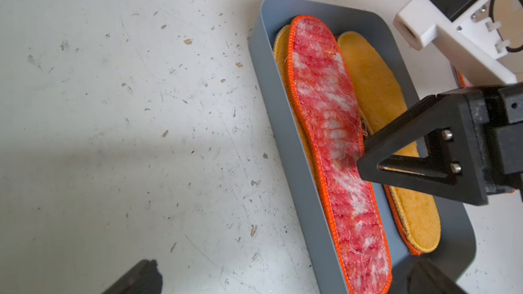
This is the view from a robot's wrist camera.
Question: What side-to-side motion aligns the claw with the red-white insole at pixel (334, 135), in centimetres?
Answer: right 3.8 centimetres

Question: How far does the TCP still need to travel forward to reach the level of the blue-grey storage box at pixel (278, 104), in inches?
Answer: ~5.2 inches

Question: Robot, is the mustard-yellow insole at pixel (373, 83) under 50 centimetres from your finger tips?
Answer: yes

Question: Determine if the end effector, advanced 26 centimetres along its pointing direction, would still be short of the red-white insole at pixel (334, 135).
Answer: no

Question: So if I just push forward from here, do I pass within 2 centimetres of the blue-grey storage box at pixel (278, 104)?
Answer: yes

